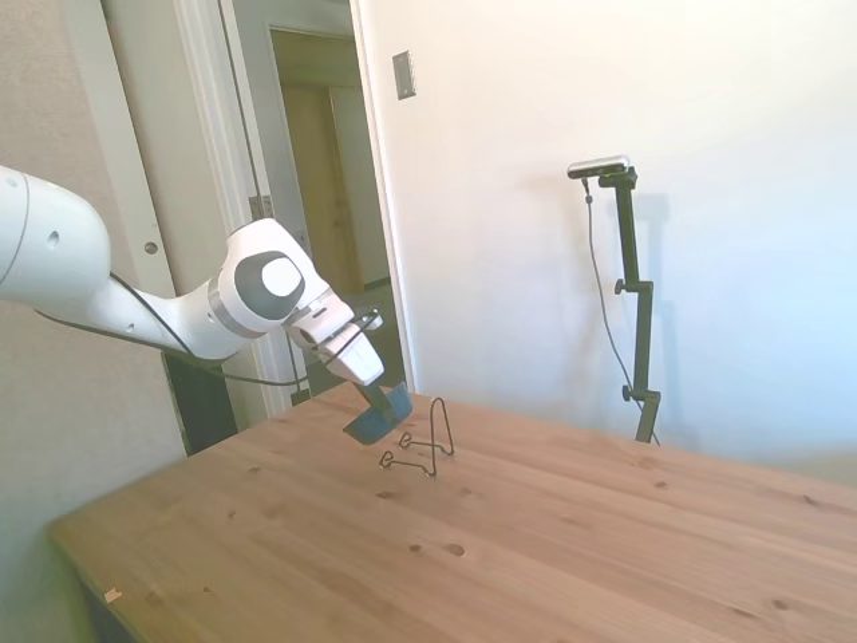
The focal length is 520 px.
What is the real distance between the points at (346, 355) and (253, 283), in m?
0.148
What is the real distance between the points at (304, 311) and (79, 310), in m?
0.271
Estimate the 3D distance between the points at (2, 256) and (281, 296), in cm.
27.4
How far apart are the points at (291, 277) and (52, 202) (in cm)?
26.9
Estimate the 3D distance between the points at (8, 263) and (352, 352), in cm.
36.7
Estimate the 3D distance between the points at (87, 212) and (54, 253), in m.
0.052
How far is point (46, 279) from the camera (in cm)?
44.1
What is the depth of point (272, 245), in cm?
69.4
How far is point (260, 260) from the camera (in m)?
0.639
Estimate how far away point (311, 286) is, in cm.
72.5
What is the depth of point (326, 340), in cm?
69.2
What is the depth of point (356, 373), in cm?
68.7
